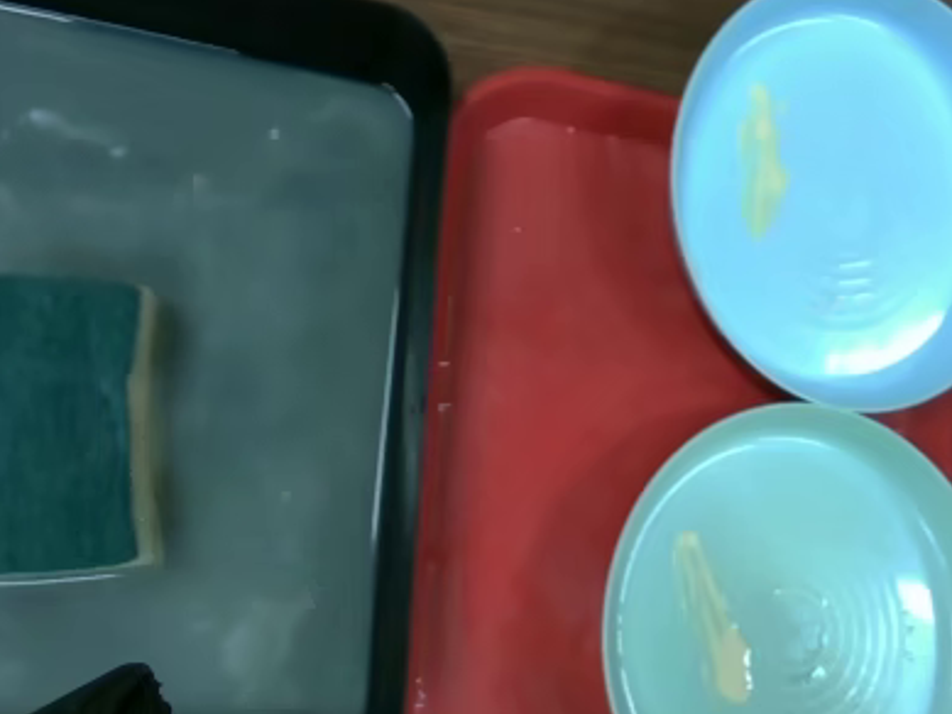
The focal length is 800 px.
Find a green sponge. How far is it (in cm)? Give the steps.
Position in the image: (52, 517)
Endpoints: (47, 277), (47, 578)
Span in the image = 578 - 277 = 301 px
Actual span ≈ 9.1 cm
Depth = focal length · actual span / span in the image = 800 · 9.1 / 301 = 24.2 cm
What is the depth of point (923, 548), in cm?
35.6
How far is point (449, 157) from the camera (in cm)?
27.7
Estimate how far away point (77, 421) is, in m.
0.242
